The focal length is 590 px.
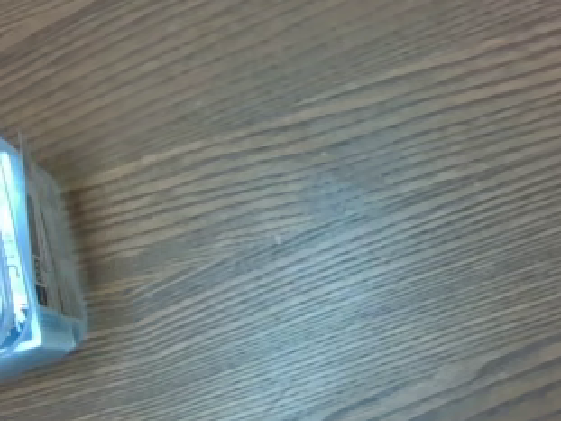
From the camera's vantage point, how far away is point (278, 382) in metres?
0.30

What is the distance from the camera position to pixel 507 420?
27.7 cm

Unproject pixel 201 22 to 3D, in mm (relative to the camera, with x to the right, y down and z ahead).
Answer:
(-49, -115, 366)

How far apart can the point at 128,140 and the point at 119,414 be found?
15.7 cm

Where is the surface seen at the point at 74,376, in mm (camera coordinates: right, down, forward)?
(-113, 91, 314)

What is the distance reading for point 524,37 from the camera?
33.2 cm

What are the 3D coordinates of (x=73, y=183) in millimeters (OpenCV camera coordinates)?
(-124, -16, 349)

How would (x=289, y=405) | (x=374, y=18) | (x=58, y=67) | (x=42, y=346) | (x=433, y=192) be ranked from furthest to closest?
(x=58, y=67) → (x=374, y=18) → (x=433, y=192) → (x=289, y=405) → (x=42, y=346)

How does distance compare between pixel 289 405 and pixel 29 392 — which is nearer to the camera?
pixel 289 405

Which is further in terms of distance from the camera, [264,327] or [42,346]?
[264,327]

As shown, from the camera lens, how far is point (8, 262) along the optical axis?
24.5 centimetres

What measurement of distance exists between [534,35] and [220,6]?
18.3 cm

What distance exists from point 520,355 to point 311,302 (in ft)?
0.35

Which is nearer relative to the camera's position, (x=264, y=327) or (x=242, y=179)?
(x=264, y=327)

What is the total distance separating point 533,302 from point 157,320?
0.20 metres

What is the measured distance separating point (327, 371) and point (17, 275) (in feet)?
0.51

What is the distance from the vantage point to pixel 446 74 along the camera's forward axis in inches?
13.08

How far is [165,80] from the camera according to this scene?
35.9cm

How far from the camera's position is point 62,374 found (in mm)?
316

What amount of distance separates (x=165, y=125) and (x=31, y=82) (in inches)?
3.83

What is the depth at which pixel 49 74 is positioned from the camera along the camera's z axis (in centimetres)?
37.3

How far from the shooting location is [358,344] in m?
0.30

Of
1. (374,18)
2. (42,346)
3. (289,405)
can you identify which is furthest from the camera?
(374,18)
